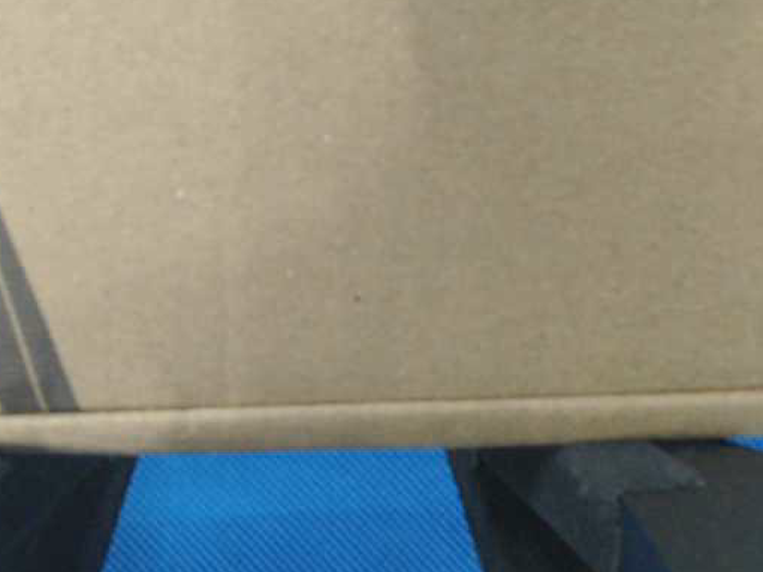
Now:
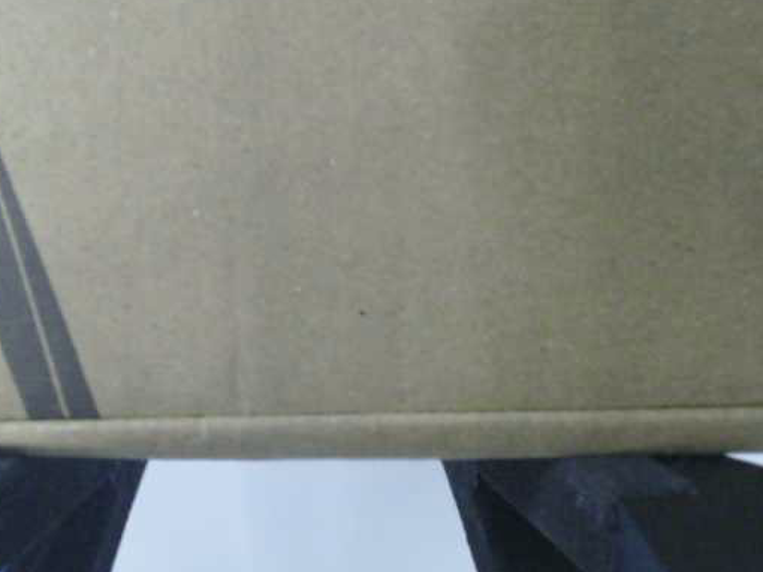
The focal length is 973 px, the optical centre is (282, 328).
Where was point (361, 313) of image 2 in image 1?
moved
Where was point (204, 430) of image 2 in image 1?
moved
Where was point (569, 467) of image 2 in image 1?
on the gripper
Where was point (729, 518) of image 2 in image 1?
on the gripper
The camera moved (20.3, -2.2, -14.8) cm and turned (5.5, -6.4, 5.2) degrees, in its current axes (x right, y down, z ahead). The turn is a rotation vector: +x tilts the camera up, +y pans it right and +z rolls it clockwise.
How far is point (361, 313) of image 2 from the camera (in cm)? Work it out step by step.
In image 1: it moved, so can't triangulate
Estimated depth ≈ 9.6 cm
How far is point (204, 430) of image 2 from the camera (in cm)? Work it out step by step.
In image 1: it moved, so can't triangulate
Estimated depth ≈ 9.9 cm
